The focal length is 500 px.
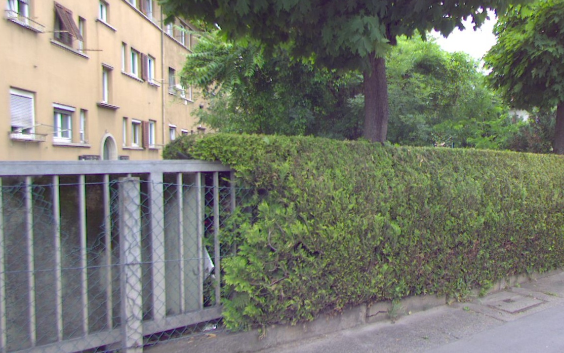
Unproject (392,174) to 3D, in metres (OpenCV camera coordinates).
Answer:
(0.99, -0.01, 4.44)

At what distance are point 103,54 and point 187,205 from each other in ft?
56.7

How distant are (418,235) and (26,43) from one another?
13.4 metres

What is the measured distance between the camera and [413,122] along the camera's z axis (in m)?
11.3

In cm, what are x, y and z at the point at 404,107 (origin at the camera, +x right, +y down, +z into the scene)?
(286, -157, 1151)

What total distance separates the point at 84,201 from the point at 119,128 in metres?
18.7

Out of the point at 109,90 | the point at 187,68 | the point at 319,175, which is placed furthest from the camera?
the point at 109,90

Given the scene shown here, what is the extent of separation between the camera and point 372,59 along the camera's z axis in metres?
4.65

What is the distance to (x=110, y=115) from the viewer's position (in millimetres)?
19989

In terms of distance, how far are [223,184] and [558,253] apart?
5.04 m

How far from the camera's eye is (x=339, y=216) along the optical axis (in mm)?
4006

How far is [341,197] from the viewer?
4027mm

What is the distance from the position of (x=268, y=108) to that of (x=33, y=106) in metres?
6.80

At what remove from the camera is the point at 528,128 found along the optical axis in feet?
40.6

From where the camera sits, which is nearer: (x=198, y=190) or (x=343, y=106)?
(x=198, y=190)

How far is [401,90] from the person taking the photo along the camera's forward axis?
12.7 meters

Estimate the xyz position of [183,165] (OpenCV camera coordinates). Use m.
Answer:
(-0.66, -0.07, 3.53)

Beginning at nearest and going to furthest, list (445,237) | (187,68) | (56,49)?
(445,237) → (187,68) → (56,49)

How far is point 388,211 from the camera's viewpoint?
434 cm

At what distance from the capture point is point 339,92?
45.7ft

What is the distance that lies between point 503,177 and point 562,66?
2309mm

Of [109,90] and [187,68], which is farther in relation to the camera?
[109,90]

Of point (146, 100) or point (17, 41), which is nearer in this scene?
point (17, 41)
